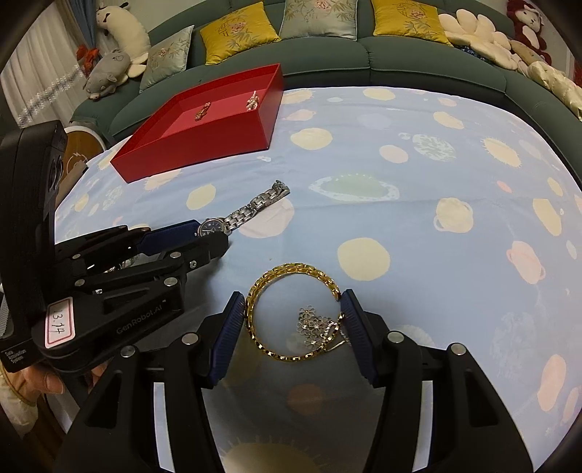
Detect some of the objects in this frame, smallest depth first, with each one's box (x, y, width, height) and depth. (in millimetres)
1. gold brooch: [246, 91, 13, 20]; 304 mm
2. red box: [111, 64, 172, 119]; 354 mm

